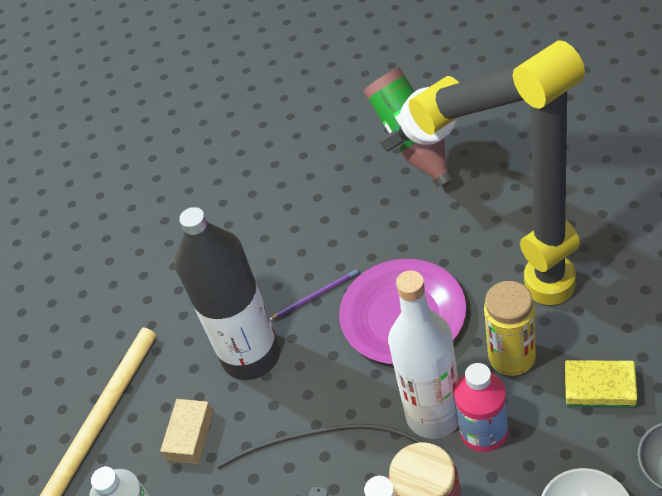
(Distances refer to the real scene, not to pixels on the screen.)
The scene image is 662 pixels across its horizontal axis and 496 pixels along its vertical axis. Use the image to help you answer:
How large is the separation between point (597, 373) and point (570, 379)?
3.5 cm

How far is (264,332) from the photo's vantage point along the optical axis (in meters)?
1.40

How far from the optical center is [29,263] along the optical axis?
5.449 ft

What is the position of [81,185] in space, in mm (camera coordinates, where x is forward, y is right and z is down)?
(1750, -423, -106)

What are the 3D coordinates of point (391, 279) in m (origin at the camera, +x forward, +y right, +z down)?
(1.510, 0.089, 0.045)

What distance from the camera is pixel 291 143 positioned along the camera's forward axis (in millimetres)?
1727

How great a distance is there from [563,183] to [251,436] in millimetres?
534

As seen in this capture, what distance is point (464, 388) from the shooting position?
1.25 metres

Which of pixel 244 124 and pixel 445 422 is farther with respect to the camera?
pixel 244 124

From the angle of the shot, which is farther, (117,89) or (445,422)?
(117,89)

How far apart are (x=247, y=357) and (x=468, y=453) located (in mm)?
323

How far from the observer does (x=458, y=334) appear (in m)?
1.44

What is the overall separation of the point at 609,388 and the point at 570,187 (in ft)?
1.20

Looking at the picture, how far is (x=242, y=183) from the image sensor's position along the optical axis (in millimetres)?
1691

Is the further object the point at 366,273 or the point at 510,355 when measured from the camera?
the point at 366,273

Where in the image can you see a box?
(187, 431)

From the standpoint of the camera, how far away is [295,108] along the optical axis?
177.7 cm

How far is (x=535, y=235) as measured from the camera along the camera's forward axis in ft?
4.48
